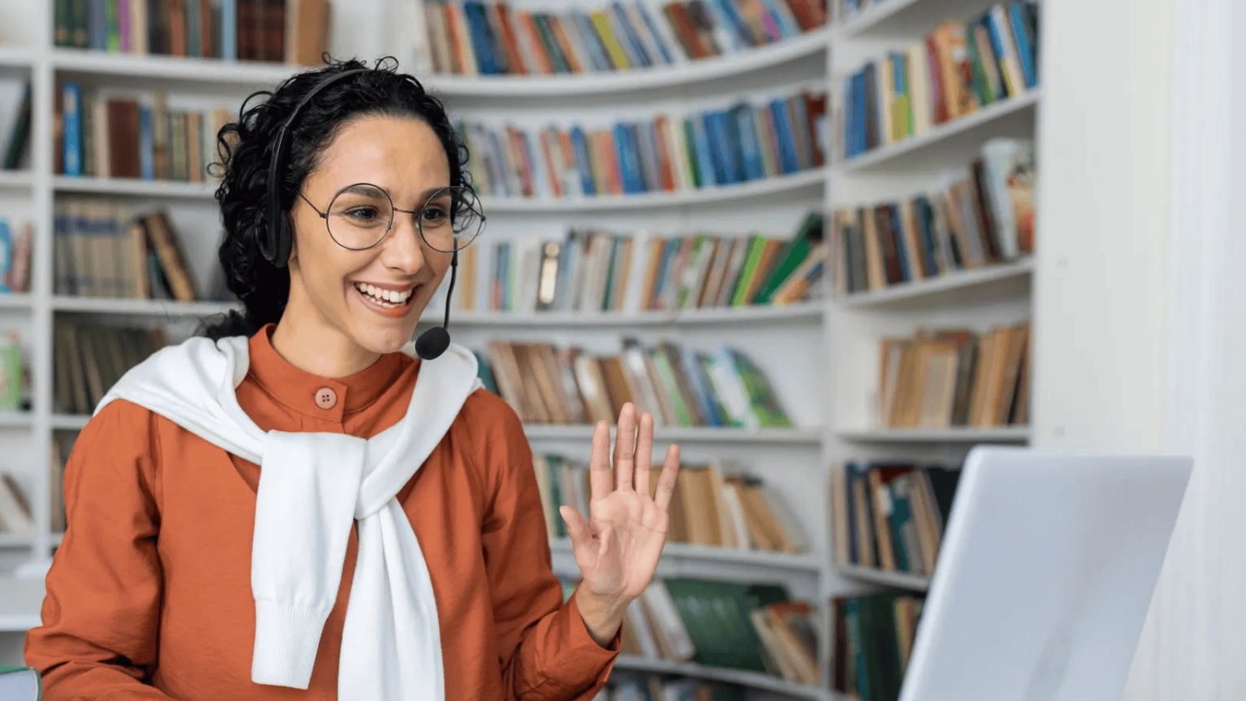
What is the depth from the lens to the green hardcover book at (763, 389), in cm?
355.9
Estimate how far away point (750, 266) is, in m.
3.54
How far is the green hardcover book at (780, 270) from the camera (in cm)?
346.3
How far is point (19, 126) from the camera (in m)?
3.56
